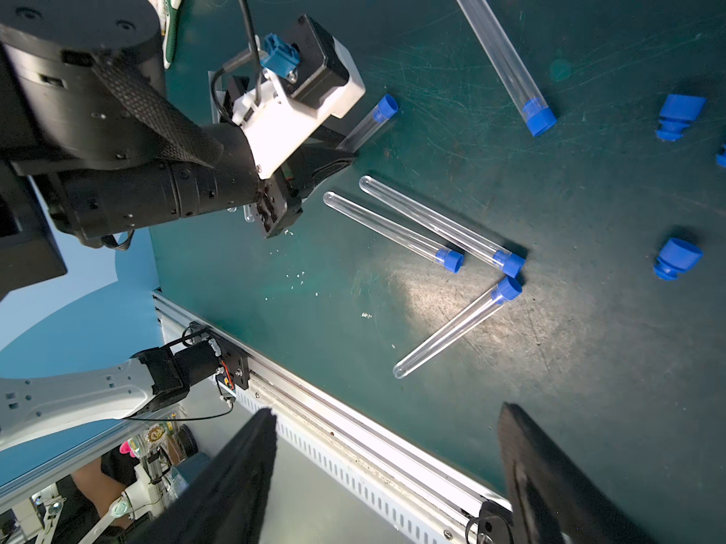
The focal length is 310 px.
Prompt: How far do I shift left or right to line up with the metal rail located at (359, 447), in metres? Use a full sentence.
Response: To line the gripper up with the metal rail located at (359, 447), it needs to move 0.030 metres to the left.

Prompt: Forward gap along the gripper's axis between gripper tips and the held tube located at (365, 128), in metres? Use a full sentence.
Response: The gripper's remaining advance to be level with the held tube located at (365, 128) is 0.241 metres.

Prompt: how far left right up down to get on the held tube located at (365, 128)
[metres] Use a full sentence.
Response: To point right at the held tube located at (365, 128), I need to shift 0.017 metres to the left and 0.059 metres up.

